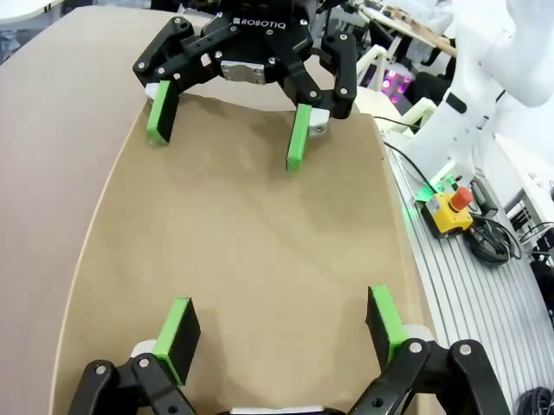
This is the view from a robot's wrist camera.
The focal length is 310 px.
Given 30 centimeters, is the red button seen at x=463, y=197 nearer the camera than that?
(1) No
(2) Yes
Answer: (1)
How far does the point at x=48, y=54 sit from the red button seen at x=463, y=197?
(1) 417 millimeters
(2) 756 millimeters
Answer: (2)
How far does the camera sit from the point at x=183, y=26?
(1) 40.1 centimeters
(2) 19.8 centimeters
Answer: (2)
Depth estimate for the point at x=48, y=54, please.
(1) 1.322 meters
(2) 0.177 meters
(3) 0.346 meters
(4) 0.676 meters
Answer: (3)
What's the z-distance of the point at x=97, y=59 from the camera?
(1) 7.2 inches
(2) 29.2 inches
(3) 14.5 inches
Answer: (3)
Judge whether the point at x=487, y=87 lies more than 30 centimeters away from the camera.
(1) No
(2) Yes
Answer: (2)
